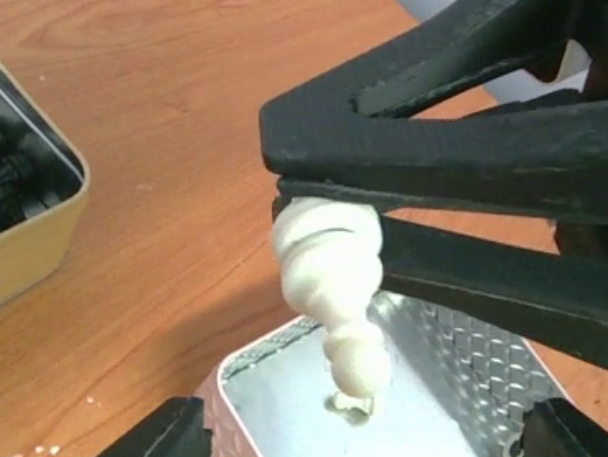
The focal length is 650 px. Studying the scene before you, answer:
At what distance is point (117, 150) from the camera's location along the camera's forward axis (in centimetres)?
36.2

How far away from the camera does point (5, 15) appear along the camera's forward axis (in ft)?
1.246

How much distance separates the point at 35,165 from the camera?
0.998ft

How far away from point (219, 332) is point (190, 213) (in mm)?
71

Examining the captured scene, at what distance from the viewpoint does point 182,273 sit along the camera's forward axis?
1.105 feet

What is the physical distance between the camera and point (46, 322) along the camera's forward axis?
0.962 ft

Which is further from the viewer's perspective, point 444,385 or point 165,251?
point 444,385

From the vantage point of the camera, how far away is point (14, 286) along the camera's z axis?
0.284m

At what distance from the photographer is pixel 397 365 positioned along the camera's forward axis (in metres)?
0.360

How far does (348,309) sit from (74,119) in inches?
12.12

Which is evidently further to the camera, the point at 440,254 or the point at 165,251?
the point at 165,251

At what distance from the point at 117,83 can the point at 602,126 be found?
35.0cm

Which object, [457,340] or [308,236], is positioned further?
[457,340]

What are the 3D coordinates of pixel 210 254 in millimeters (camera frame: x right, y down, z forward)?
(-49, 14, 350)

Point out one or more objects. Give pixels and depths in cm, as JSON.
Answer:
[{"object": "white rook", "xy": [328, 279], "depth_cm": 9.4}]

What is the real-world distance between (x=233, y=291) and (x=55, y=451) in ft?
0.373

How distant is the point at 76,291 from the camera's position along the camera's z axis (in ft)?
1.007

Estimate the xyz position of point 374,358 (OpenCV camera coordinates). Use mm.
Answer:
(10, 18, 89)
